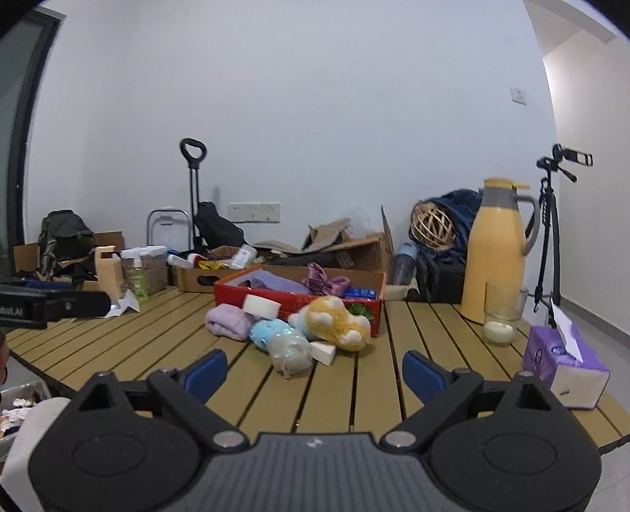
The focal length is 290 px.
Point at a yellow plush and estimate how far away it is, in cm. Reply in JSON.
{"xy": [327, 320], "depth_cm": 41.1}
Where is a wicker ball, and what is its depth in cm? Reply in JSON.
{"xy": [432, 228], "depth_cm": 103.5}
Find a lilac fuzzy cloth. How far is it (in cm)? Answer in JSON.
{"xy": [228, 320], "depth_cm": 48.0}
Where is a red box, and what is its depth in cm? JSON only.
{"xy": [230, 290], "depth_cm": 55.0}
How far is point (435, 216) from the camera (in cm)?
102.4
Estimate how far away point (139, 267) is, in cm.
66.6
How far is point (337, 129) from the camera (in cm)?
115.2
